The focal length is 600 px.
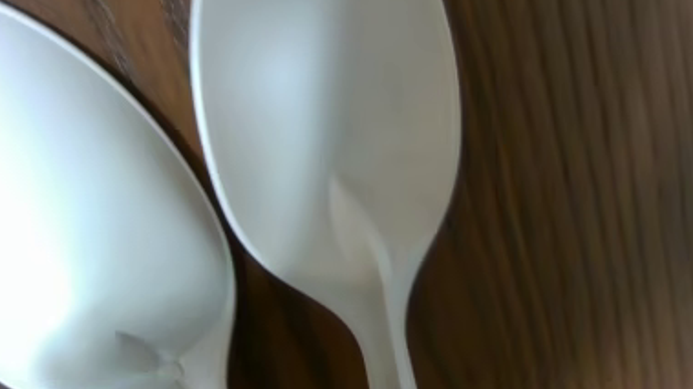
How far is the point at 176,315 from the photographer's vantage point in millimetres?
88

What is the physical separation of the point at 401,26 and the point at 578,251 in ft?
0.201

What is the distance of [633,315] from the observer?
0.129 meters

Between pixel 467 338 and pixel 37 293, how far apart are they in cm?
7.4

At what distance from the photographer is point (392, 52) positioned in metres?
0.090

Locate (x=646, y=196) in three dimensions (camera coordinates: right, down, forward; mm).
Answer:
(64, 0, 122)

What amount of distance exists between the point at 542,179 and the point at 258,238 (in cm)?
5.7

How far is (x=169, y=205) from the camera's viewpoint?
8.5 cm

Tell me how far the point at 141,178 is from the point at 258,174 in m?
0.016

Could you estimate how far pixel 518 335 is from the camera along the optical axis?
0.387ft

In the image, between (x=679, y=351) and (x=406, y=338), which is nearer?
(x=406, y=338)

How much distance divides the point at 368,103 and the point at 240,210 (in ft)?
0.082

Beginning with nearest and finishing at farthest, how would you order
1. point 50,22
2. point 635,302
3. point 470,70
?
point 50,22
point 470,70
point 635,302

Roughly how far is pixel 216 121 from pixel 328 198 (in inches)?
0.79

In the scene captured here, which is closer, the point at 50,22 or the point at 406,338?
the point at 50,22

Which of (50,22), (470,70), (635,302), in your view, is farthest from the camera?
(635,302)

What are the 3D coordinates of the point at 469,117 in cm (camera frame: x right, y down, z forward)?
(2.1, -1.3, 10.3)

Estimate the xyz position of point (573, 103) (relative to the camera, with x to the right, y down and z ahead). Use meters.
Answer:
(0.043, -0.017, 0.111)

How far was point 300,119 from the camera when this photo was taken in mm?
87

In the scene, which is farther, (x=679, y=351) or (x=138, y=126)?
(x=679, y=351)

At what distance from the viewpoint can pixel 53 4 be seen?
79 millimetres

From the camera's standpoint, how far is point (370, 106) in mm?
91

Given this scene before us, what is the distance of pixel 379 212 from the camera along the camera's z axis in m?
0.096
